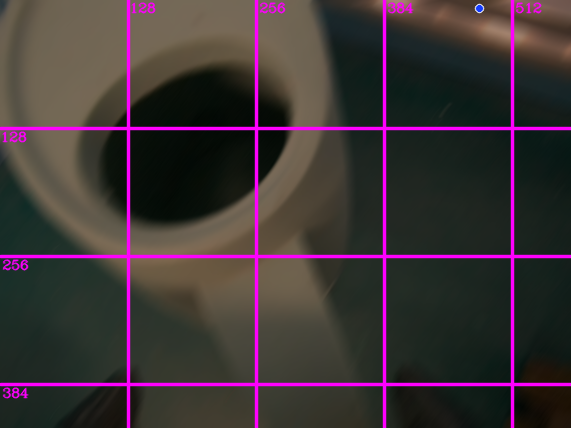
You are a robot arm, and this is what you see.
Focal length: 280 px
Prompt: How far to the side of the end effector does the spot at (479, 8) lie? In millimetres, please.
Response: 135 to the right

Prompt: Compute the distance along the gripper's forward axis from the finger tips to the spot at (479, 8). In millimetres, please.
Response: 150

